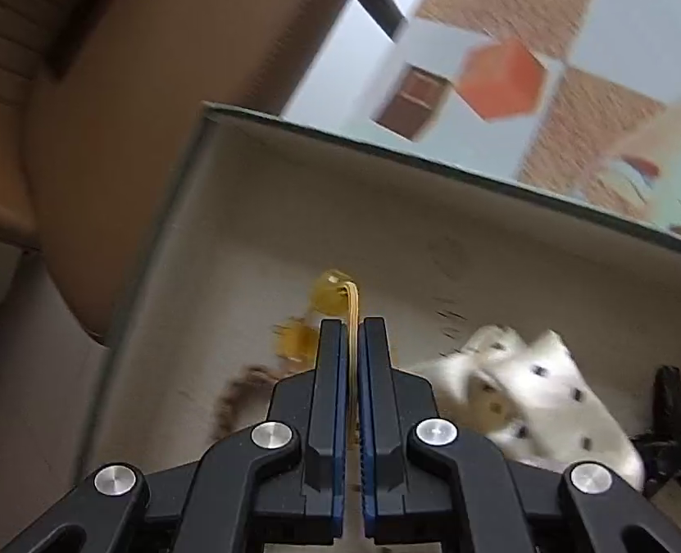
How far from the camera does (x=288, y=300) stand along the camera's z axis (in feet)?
0.576

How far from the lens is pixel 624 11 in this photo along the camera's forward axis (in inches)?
5.30

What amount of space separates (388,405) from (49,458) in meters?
1.414

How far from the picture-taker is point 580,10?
142 mm

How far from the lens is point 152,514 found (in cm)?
7.0

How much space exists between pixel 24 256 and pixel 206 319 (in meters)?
1.417

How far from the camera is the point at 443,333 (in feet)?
0.489

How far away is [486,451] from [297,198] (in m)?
0.123

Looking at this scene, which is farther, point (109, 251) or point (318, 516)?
point (109, 251)

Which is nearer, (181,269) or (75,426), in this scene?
(181,269)

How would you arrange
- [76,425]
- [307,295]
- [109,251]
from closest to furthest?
1. [307,295]
2. [109,251]
3. [76,425]

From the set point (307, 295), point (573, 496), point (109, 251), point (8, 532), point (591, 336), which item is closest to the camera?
point (573, 496)

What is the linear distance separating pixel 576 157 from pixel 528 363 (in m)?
0.073

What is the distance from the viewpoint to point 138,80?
0.435m

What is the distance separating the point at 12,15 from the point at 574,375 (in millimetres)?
766

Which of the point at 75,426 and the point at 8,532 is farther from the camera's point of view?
the point at 8,532

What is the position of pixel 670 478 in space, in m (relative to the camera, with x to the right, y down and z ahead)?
(0.086, 0.057, 0.105)

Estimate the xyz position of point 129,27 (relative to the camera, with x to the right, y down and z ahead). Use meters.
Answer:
(-0.230, -0.261, 0.461)

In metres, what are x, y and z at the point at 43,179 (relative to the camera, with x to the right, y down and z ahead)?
(-0.349, -0.102, 0.509)

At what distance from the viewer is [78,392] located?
110.3 cm

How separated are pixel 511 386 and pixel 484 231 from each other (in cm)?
5.7

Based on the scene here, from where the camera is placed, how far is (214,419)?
0.606 feet

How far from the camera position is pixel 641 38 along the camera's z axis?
13.2 centimetres
